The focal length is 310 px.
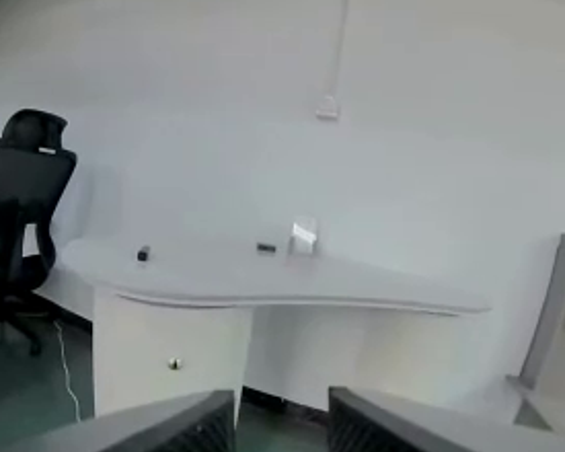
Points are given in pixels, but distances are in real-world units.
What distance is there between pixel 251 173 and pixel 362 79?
0.587 m

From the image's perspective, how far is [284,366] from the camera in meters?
1.219

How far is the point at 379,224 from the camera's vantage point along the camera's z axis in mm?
1138

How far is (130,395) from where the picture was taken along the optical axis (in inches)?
22.32

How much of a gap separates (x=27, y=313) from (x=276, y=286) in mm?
1791

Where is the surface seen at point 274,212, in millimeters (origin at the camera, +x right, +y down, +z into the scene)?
(-33, -54, 1241)

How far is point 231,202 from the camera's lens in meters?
1.290

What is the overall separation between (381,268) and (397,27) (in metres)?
0.976

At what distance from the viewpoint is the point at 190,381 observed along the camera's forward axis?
570 mm

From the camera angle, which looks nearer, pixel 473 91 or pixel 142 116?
pixel 473 91

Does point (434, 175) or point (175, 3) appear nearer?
point (434, 175)

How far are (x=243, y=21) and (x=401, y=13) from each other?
69.0 centimetres

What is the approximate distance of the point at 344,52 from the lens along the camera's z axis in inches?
45.99

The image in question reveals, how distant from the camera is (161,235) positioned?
1.382 meters

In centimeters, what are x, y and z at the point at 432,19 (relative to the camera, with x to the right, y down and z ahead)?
(60.8, -85.4, 107.4)

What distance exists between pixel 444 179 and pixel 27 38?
2.848 metres

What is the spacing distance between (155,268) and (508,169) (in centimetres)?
122.1

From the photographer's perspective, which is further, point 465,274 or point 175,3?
point 175,3

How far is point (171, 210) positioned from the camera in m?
1.368

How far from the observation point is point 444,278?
1.074 meters

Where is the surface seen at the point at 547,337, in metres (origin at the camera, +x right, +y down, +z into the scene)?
(0.980, 0.401, 0.890)
